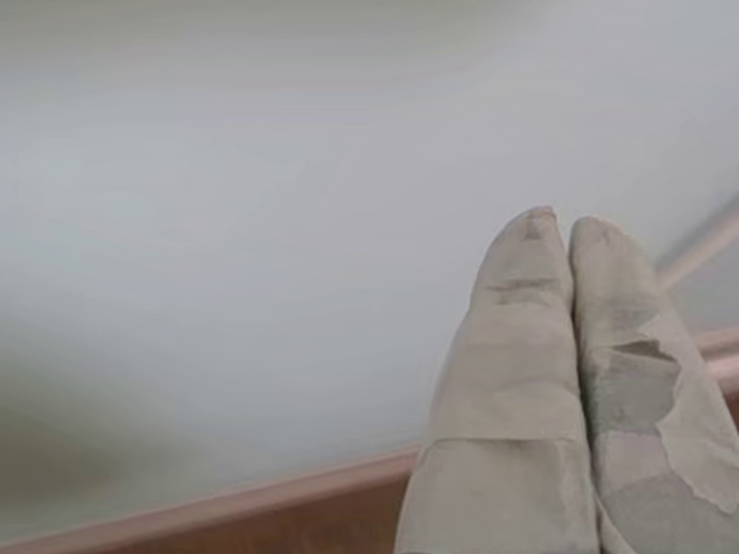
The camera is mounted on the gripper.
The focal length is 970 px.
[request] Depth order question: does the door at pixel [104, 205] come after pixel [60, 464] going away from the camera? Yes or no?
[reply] no
